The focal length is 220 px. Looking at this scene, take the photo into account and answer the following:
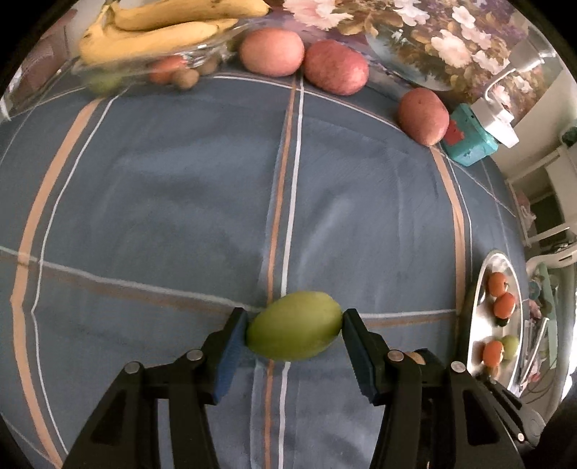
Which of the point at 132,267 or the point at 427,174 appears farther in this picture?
the point at 427,174

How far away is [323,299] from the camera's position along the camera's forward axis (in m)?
0.11

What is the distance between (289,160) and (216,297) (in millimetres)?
113

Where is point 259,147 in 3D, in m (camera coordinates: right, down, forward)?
(-0.024, -0.082, 0.156)

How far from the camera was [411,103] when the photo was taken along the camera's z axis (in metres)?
0.19

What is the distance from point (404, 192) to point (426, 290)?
0.311 ft

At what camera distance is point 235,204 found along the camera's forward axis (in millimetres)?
141

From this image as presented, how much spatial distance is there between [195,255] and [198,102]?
14.0cm

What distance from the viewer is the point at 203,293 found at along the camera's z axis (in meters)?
0.12

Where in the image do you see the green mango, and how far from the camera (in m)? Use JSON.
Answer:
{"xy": [294, 325], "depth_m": 0.100}

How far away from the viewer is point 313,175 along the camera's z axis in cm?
16.4

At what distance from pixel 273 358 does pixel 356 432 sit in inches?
4.07

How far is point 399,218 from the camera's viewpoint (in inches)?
7.08

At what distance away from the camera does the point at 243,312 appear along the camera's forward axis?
0.365ft

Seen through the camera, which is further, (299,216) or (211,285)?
(299,216)

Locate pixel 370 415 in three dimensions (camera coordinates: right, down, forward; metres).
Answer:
(0.062, 0.126, 0.130)

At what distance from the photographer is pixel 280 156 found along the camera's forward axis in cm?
15.9

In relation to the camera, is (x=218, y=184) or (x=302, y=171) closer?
(x=218, y=184)
